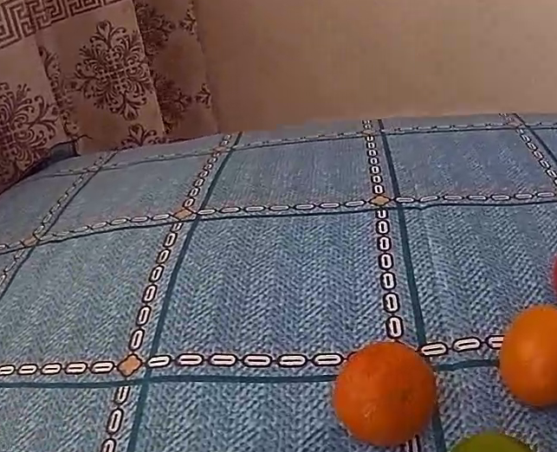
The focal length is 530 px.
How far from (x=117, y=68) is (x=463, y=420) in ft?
2.134

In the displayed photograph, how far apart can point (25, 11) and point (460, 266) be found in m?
0.514

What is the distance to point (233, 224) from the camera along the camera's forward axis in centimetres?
32.7

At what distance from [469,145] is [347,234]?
6.13 inches

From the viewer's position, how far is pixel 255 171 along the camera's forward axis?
39.6 cm

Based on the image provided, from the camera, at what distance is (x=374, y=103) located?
1.048m

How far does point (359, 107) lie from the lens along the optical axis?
1.060m

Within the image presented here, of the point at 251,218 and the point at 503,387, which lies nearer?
the point at 503,387

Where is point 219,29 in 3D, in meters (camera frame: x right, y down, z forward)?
(-0.127, -0.397, 1.021)

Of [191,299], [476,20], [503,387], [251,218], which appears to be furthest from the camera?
[476,20]

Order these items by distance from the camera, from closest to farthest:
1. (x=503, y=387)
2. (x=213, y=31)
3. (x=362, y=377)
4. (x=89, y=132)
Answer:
(x=362, y=377), (x=503, y=387), (x=89, y=132), (x=213, y=31)

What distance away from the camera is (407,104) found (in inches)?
40.90

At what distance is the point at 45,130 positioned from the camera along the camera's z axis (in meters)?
0.559

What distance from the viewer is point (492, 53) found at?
3.129 ft

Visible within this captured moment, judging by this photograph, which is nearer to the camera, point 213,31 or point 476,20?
point 476,20

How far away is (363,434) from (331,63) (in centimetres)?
93.9

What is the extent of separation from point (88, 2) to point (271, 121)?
1.745ft

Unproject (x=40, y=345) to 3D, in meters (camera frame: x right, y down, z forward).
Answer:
(-0.132, 0.058, 0.267)

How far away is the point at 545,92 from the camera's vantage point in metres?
0.965

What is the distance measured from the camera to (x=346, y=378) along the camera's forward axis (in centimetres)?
18.3

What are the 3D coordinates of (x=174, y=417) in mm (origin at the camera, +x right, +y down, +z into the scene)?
(-46, 78, 212)

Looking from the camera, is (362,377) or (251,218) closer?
(362,377)

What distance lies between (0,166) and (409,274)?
0.498 m
